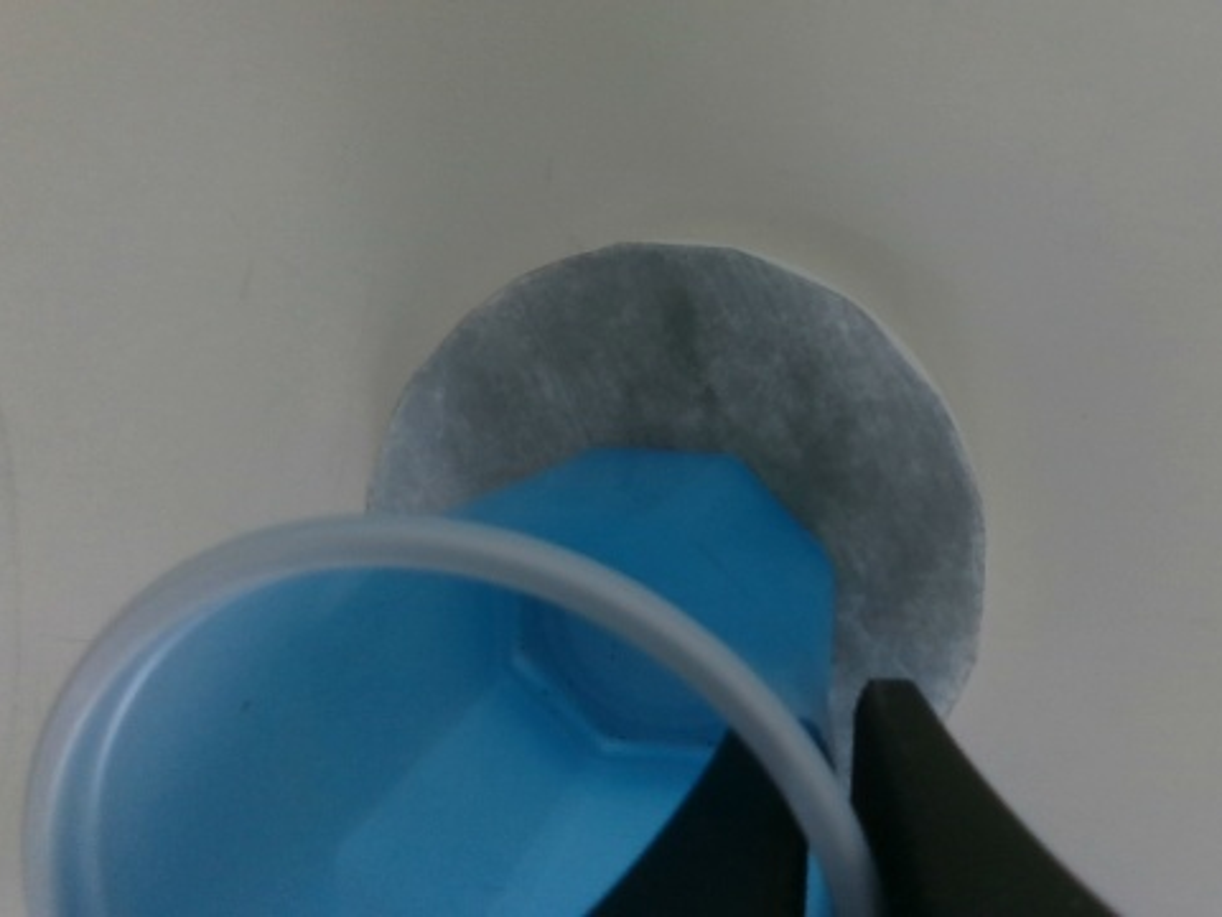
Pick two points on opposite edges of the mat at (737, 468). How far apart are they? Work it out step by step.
Real span: about 8.1 cm
Opposite edges: (453, 329), (984, 589)
Apparent span = sqrt((984 - 453)^2 + (589 - 329)^2) = 591 px
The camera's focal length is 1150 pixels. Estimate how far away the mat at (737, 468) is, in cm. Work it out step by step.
Distance = focal length * real span / apparent span = 1150 * 8.1 / 591 = 15.8 cm
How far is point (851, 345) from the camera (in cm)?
14.8
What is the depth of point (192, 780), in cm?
13.7
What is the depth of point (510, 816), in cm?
14.8
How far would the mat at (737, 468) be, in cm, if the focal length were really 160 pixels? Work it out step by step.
Distance = focal length * real span / apparent span = 160 * 8.1 / 591 = 2.2 cm
